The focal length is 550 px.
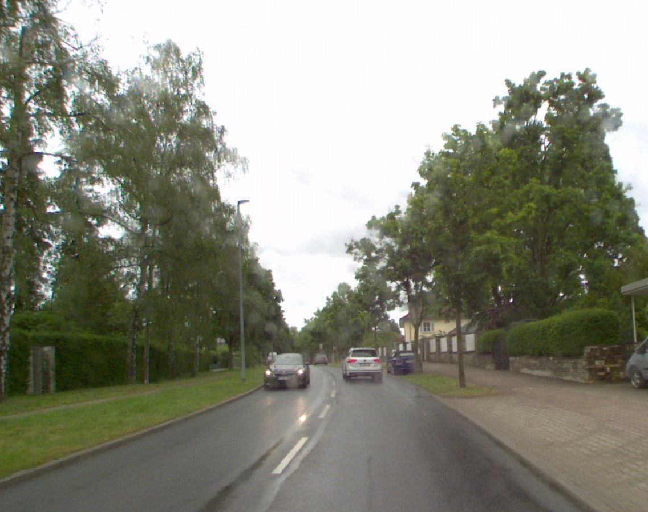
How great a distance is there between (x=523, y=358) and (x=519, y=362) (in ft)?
2.25

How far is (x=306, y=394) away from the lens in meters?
18.8

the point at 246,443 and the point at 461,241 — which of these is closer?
the point at 246,443

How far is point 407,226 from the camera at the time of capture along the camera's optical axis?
17.0 meters

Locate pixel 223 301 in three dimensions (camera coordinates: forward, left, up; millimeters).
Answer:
(44067, 7433, -3609)

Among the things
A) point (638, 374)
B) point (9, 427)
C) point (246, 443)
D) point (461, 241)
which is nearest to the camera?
point (246, 443)

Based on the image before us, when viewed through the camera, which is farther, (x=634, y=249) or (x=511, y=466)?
(x=634, y=249)

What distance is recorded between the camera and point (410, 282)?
28.8m

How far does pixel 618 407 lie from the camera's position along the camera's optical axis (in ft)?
33.3

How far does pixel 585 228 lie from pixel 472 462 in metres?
28.1

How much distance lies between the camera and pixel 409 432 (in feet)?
31.4

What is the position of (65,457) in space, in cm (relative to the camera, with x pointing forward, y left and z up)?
(818, 368, -290)

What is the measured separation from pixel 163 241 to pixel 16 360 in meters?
8.97

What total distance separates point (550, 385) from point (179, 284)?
26567mm

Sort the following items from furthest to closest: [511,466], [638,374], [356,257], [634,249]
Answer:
[634,249]
[356,257]
[638,374]
[511,466]

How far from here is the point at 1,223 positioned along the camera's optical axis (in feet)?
63.4

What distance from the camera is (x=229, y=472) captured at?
22.5 feet

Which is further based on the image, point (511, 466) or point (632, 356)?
point (632, 356)

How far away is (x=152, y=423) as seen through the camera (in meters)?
11.6

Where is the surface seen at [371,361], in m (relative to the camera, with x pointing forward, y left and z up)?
(25.61, -2.35, -4.89)

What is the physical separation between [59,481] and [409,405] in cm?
921

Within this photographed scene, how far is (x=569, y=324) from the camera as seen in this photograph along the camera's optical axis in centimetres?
1868

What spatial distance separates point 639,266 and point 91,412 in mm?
40340
